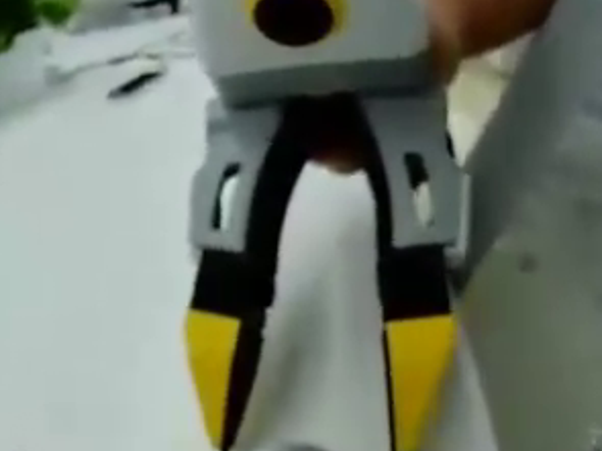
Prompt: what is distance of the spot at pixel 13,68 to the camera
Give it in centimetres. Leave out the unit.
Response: 59.7

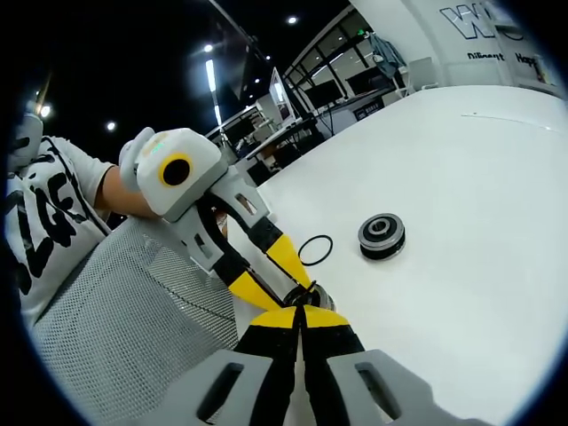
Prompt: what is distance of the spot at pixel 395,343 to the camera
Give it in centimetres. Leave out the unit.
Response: 8.5

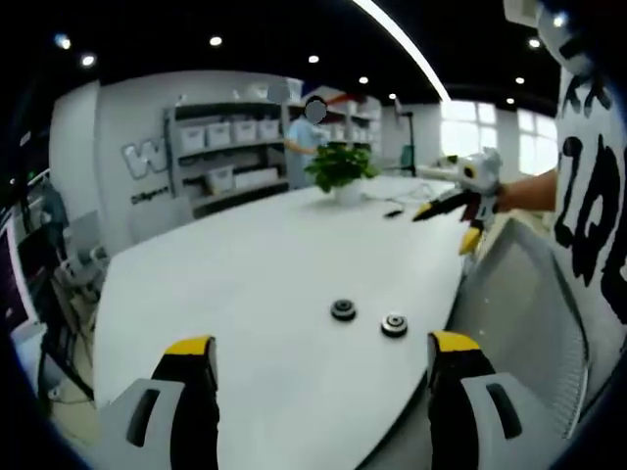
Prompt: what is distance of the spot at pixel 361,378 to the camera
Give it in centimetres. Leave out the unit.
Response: 23.0

